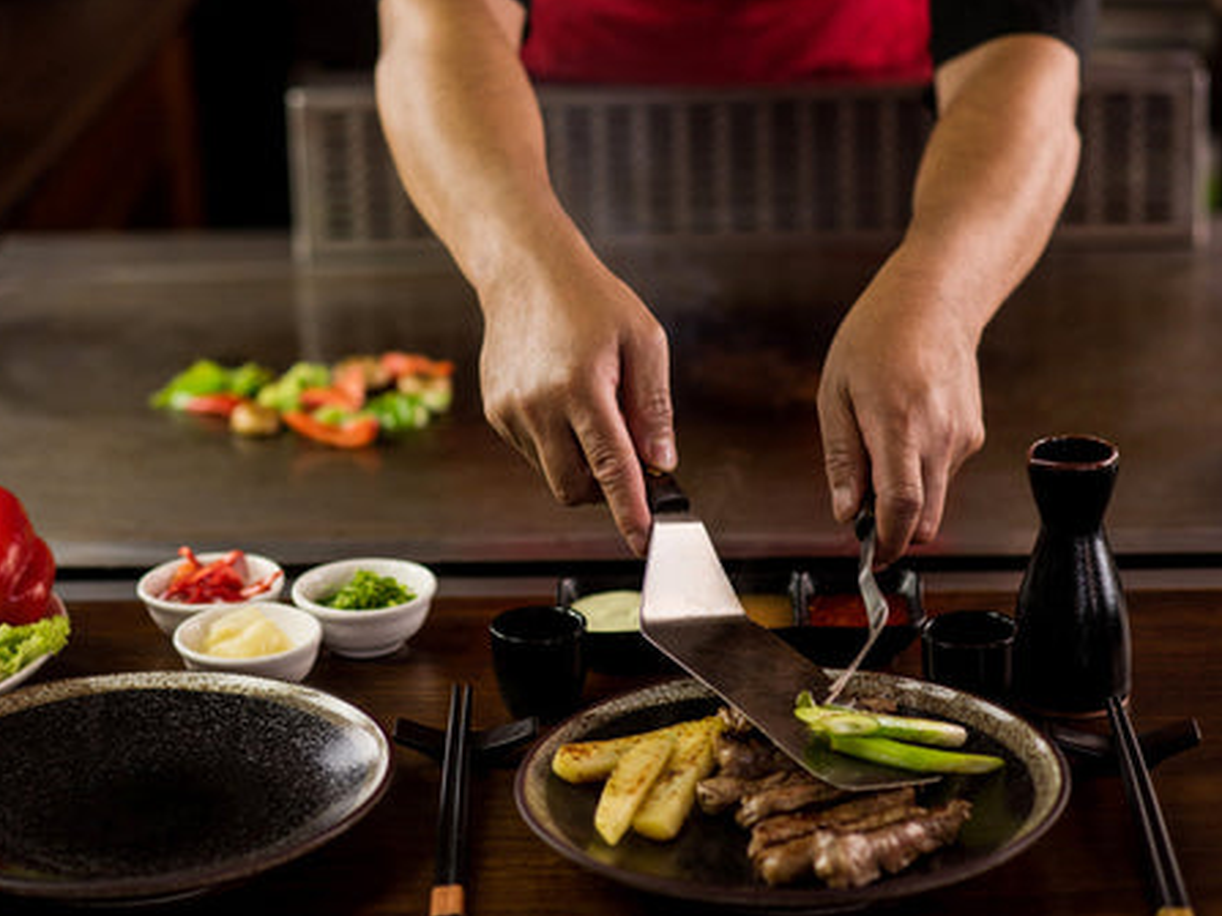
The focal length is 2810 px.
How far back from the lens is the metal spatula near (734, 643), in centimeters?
Approximately 145.2 cm
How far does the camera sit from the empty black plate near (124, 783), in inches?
Approximately 54.8 in
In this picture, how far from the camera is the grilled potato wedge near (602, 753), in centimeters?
Approximately 136.8 cm
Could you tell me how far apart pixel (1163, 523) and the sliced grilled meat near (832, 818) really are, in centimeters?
Approximately 48.1 cm
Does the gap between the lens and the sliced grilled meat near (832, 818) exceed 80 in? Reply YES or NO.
NO
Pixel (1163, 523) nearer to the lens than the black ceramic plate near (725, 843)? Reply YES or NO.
NO
